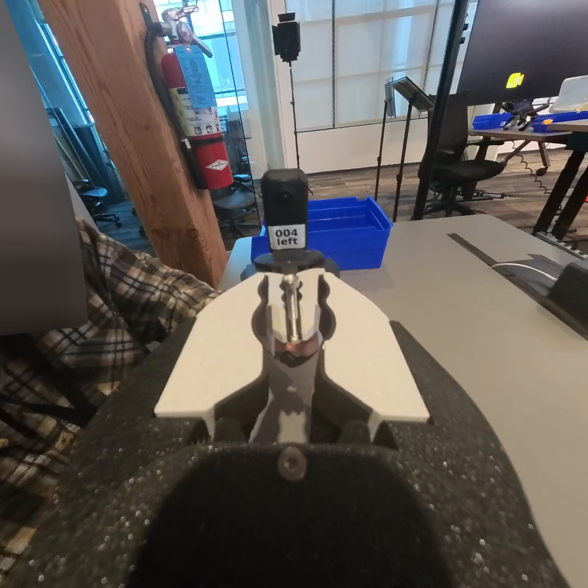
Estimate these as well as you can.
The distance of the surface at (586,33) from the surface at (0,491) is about 5482 millimetres.
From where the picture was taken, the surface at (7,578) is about 214 millimetres away.
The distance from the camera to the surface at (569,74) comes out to 3034 millimetres.
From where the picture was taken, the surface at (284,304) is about 166 millimetres away.
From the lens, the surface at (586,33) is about 2835 millimetres away.
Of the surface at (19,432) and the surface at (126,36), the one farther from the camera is the surface at (126,36).
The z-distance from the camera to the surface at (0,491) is 227 millimetres.
